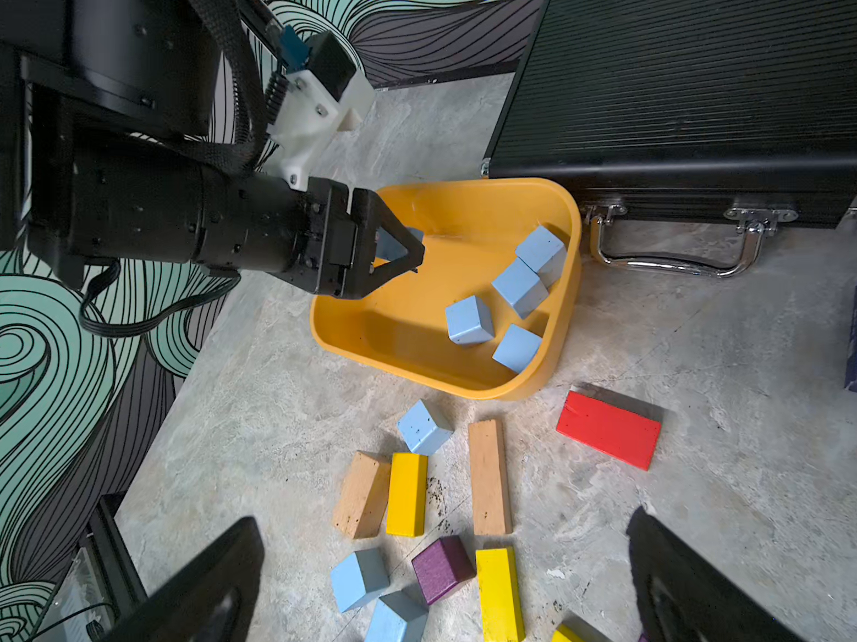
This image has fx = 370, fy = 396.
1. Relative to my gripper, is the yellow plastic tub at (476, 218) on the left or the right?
right
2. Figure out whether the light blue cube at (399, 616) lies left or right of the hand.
left
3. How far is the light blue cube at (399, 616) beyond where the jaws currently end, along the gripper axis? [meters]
0.08 meters
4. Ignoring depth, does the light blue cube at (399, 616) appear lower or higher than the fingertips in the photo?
lower
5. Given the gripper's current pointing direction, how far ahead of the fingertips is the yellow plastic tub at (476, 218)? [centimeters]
29 centimeters
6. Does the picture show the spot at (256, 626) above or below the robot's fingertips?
below
